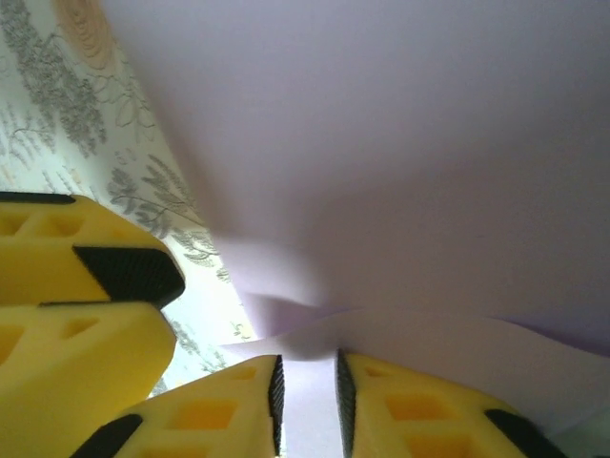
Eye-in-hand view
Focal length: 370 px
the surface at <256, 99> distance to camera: 7.7 centimeters
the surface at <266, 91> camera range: 7.4 centimeters
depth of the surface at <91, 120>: 13.8 centimeters
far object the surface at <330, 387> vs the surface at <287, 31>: the surface at <330, 387>
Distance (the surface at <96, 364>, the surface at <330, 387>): 6.0 centimeters
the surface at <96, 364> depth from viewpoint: 6.6 centimeters
